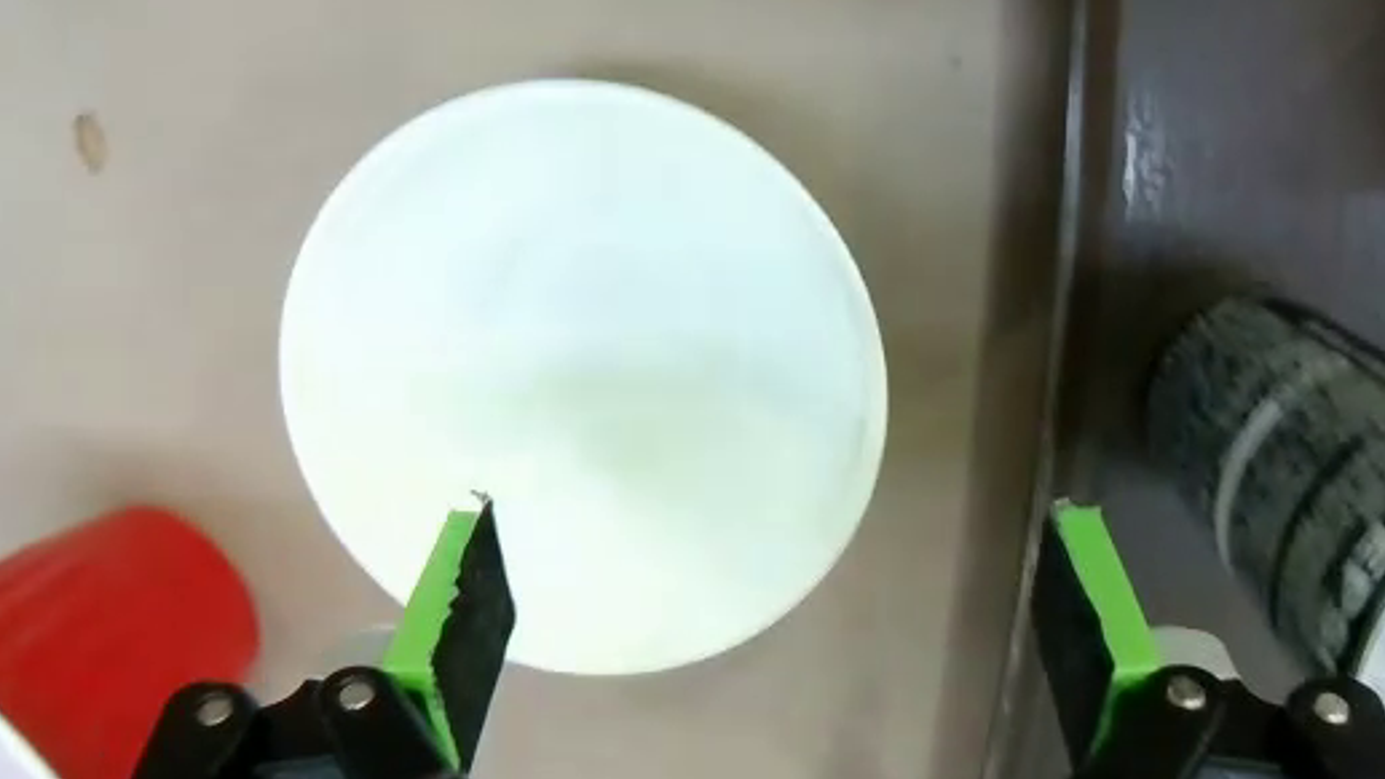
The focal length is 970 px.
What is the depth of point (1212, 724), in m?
0.088
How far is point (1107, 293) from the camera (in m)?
0.208
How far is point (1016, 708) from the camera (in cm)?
21.3
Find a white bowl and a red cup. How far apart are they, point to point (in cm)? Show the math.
White bowl: at (571, 303), depth ≈ 16.5 cm
Red cup: at (84, 630), depth ≈ 16.9 cm
Offset in the image plane ≈ 14.0 cm
Depth offset = 16.9 - 16.5 = 0.4 cm
Distance = √(offset in the image plane² + depth offset²) = √(14.0² + 0.4²) = 14.0 cm
